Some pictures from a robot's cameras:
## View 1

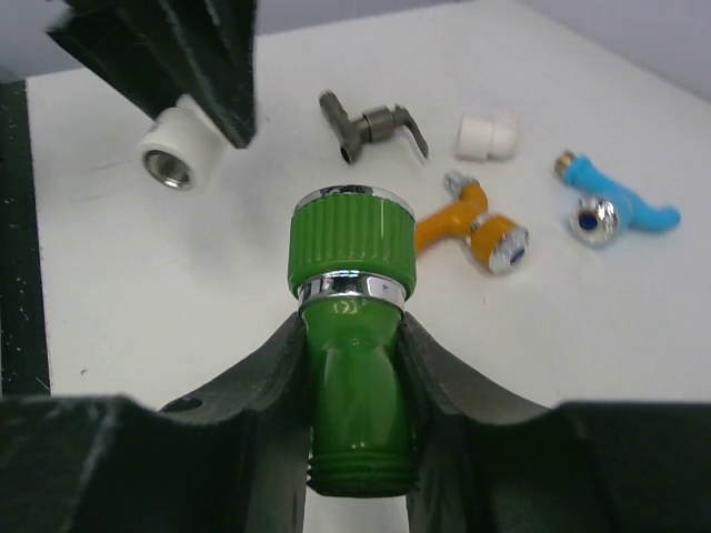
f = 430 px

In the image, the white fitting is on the right.
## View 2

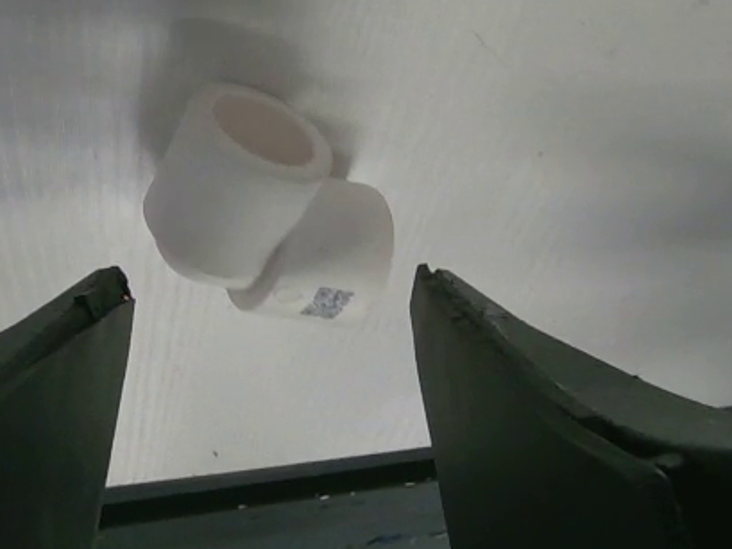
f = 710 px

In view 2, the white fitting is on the left.
